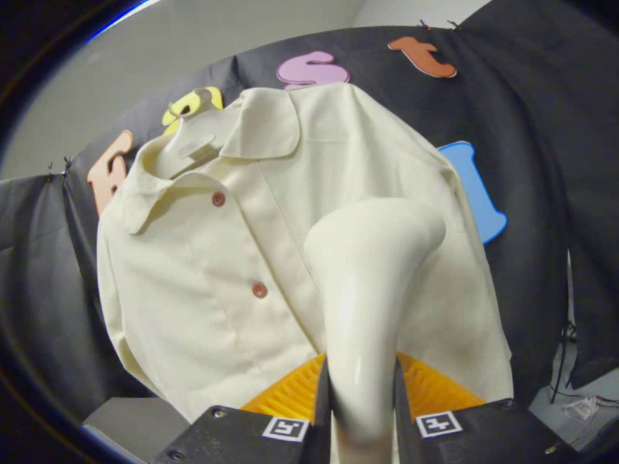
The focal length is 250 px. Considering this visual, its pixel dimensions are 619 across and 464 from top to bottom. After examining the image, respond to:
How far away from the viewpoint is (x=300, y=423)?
2.42 inches

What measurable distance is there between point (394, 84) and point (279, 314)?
77.6 centimetres

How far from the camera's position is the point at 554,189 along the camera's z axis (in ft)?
1.481

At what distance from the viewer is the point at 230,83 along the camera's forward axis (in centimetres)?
63.2

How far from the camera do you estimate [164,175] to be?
25.5 cm

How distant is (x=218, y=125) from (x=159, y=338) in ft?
0.890

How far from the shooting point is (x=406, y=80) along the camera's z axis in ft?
2.004

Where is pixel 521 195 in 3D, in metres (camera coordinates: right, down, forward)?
(0.549, -0.129, 0.487)

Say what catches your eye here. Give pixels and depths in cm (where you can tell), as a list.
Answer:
- cream shirt (205, 269): 21.5 cm
- pale hanger (194, 143)
- garment steamer (367, 293)
- pale room wall (235, 17)

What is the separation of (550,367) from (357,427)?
1.147m

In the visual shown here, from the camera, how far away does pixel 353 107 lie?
0.264 metres

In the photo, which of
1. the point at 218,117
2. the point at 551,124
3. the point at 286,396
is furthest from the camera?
the point at 551,124

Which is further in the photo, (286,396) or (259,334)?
(259,334)

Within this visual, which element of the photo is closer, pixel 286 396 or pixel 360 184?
pixel 286 396

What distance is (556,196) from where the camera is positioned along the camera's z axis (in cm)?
45.1

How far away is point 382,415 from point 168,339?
8.26 inches

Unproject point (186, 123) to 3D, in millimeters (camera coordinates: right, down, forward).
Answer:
(-166, -159, 266)

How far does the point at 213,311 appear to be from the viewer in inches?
8.17
